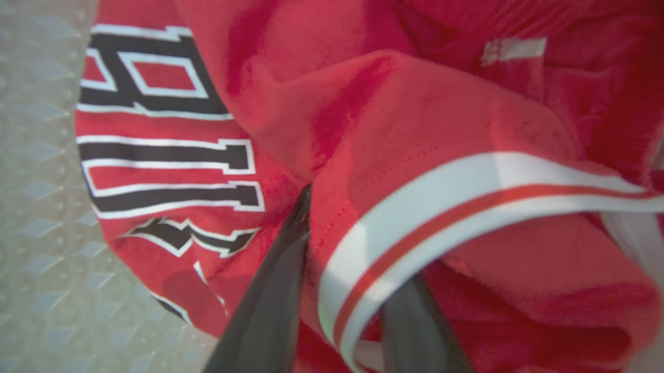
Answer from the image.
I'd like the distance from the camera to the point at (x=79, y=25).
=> Around 73 millimeters
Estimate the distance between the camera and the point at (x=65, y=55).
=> Around 72 millimeters
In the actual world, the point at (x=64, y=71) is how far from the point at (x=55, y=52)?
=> Around 6 millimeters
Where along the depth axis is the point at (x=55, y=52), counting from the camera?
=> Around 70 millimeters
